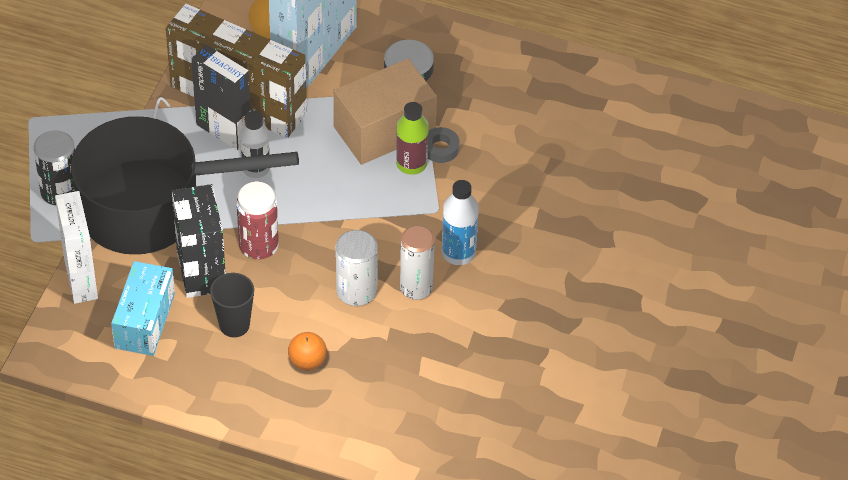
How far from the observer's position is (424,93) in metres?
4.270

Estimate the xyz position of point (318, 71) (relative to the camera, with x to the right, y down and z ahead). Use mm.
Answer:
(-181, -290, 4416)

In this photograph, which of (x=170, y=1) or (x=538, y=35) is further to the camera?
(x=170, y=1)

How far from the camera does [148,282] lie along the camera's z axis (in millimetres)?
4056

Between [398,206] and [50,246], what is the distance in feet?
3.576

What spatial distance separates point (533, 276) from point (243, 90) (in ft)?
1.856

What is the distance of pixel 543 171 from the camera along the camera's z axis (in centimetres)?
430.0

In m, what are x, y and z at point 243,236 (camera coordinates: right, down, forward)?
(-0.290, -0.006, 4.134)

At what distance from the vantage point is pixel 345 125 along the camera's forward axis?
428.8cm

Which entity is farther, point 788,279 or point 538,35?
point 538,35

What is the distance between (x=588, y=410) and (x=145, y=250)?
767mm

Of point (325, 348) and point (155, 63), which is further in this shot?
point (155, 63)

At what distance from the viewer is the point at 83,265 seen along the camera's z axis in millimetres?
4042

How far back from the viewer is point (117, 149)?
167.35 inches

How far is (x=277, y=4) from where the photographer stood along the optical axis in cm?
422.7

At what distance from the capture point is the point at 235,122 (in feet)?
13.956

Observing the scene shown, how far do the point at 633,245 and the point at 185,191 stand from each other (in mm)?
741

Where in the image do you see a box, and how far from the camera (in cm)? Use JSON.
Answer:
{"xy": [143, 308], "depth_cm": 402.4}
